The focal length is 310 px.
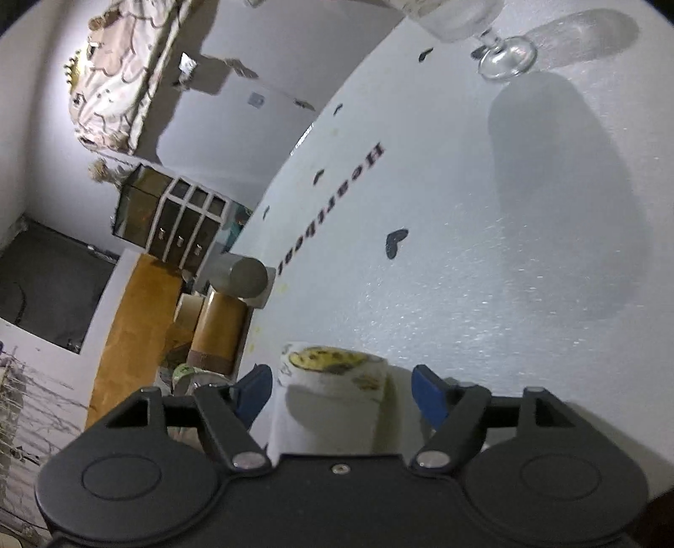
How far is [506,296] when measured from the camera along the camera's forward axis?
14.0 centimetres

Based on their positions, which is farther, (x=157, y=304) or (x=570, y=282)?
(x=157, y=304)

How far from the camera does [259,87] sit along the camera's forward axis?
973 mm

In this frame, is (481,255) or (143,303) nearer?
(481,255)

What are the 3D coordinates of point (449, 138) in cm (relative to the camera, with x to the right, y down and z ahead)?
(8.2, -12.1, 21.4)

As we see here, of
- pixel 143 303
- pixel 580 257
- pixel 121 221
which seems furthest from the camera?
pixel 143 303

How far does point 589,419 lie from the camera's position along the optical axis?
8.6 centimetres

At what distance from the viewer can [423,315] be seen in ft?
0.60

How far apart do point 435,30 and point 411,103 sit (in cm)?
12.2

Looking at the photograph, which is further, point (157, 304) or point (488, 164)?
point (157, 304)

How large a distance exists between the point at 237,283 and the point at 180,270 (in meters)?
1.38

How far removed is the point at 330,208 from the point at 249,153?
1038 millimetres

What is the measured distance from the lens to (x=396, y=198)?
24.9 centimetres

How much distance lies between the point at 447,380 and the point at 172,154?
1393 millimetres

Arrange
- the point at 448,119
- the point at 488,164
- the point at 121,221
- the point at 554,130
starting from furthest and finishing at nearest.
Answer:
the point at 121,221 > the point at 448,119 > the point at 488,164 > the point at 554,130

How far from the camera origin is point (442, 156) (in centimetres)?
21.6

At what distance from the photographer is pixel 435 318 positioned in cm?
17.4

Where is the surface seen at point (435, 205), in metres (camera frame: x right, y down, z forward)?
(0.064, -0.061, 0.206)

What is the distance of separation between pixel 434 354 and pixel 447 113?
201 mm

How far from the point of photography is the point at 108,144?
0.93 meters

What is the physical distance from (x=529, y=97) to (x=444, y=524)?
0.763ft

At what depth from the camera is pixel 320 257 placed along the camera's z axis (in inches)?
12.89

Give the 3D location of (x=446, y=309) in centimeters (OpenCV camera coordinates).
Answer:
(5.8, 0.9, 17.0)
